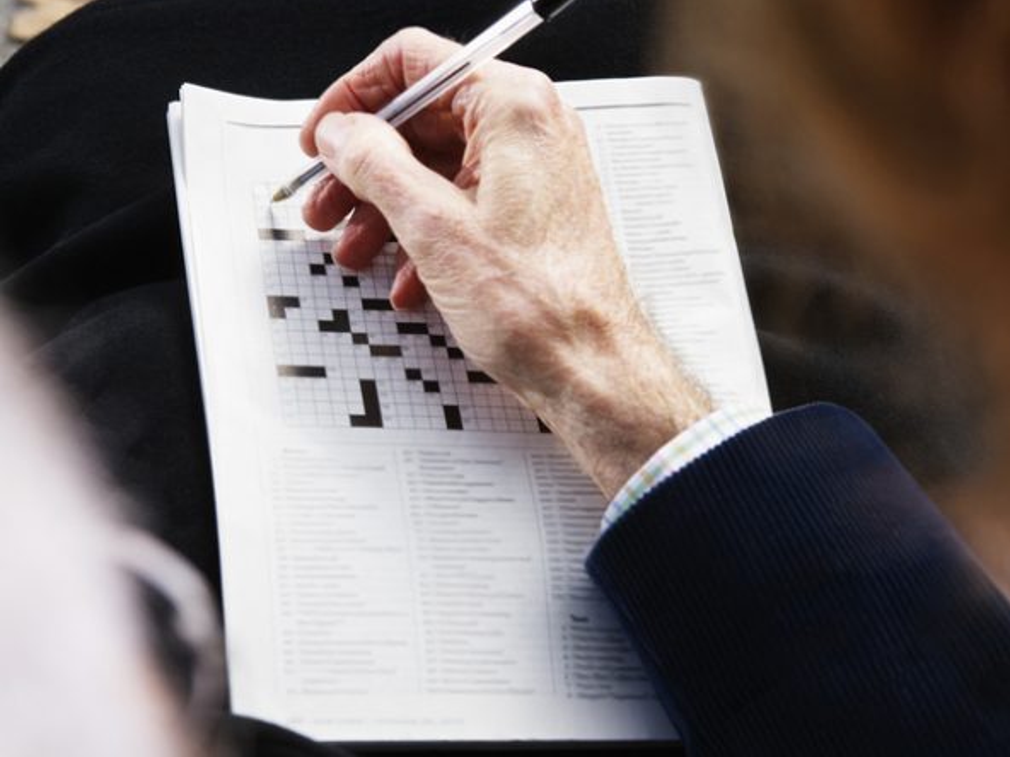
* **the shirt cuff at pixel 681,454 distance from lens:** 0.932 m
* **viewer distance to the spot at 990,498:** 1.020 m
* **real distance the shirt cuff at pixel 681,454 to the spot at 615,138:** 0.219 m
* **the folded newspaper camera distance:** 0.968 m
